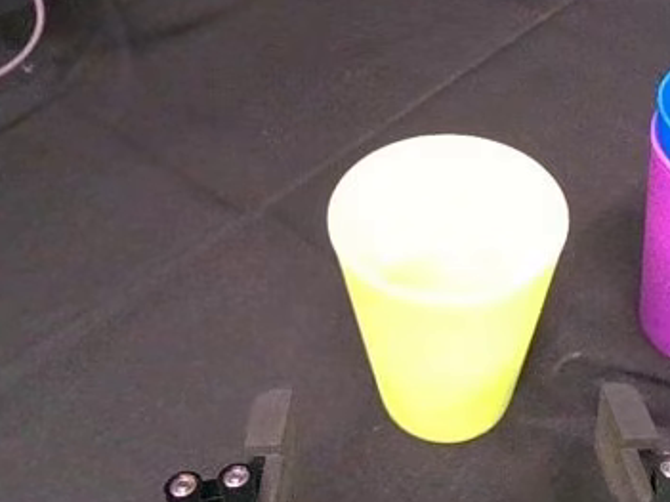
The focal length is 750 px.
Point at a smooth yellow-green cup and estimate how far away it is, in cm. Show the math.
Pixel: (449, 226)
Edges: (385, 403), (475, 138)
Apparent span = √((475 − 385)² + (403 − 138)²) = 280 px
True span ≈ 8.7 cm
Distance from the camera = focal length × true span ÷ apparent span = 750 × 8.7 ÷ 280 = 23.3 cm
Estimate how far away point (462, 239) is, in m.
0.237
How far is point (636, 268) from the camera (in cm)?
29.1
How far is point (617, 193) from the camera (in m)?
0.324
